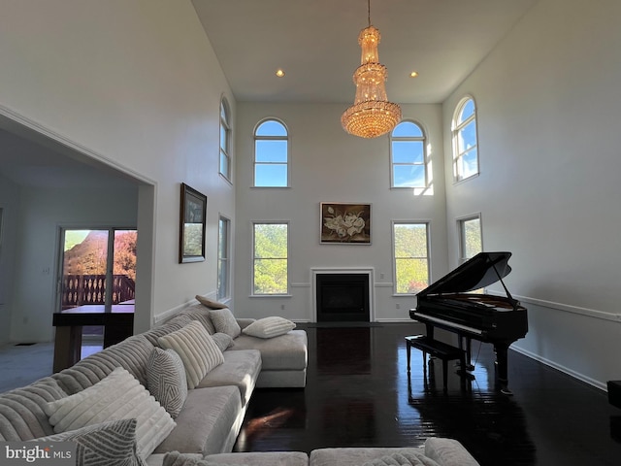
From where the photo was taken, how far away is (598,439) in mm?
2410

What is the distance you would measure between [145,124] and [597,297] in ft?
17.5

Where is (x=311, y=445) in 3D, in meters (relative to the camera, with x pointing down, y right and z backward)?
(1.72, 0.01, -2.36)

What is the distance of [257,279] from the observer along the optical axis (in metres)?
6.96

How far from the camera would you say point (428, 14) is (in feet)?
14.6

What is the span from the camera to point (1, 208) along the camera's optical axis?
4.70 metres

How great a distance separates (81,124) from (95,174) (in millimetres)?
2674

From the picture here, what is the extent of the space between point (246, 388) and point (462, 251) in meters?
5.78

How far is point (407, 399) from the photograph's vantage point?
3105mm

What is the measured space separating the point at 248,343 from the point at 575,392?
374cm

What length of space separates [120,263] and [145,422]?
15.2 ft

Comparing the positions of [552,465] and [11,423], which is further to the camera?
[552,465]

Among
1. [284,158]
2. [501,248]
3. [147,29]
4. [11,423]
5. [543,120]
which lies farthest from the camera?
[284,158]

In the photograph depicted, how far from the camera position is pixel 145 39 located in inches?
116

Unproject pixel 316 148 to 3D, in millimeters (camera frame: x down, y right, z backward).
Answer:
(-2093, 155, -7168)

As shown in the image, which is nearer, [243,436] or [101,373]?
[101,373]

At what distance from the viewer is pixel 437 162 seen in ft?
23.9

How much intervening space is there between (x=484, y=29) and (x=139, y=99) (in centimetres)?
543

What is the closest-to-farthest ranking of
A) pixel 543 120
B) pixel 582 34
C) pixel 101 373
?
pixel 101 373 → pixel 582 34 → pixel 543 120

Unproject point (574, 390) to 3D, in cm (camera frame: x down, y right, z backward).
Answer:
(178, 299, -329)

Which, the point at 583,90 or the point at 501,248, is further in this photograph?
the point at 501,248

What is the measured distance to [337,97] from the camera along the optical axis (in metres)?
6.92

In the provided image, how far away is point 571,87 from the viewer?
3713 mm
